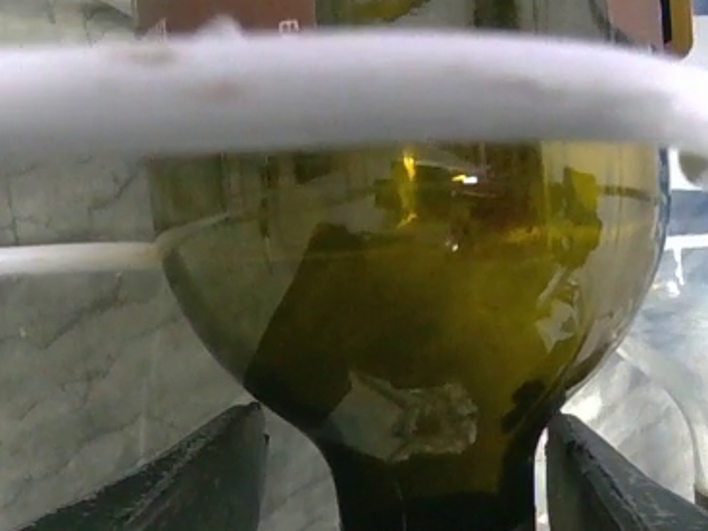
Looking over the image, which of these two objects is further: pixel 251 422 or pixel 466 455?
pixel 251 422

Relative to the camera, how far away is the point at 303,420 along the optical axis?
0.110m

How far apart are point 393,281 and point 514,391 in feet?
0.074

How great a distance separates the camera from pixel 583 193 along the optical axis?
0.316 feet

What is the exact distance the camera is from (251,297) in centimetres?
10.2

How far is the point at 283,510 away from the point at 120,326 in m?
0.047

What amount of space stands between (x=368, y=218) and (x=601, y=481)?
0.044 meters

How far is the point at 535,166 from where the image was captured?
9.3cm

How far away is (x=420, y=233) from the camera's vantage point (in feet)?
0.302

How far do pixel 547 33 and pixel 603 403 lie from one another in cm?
13.9

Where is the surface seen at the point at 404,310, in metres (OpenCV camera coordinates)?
(0.006, 0.005, 0.096)

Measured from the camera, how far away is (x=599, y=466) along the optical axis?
0.349 feet

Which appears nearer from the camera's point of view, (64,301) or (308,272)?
(308,272)

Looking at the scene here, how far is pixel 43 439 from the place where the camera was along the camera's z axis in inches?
5.38

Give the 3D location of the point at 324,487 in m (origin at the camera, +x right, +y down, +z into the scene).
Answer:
(-0.006, 0.044, 0.163)

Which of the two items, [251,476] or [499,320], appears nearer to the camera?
[499,320]

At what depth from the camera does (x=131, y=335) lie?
146 mm

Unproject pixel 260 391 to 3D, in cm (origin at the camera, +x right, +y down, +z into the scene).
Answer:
(-1.2, 1.7, 11.1)

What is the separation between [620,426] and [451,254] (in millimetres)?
142

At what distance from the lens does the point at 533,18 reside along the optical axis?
94 mm

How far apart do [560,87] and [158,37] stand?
0.048m
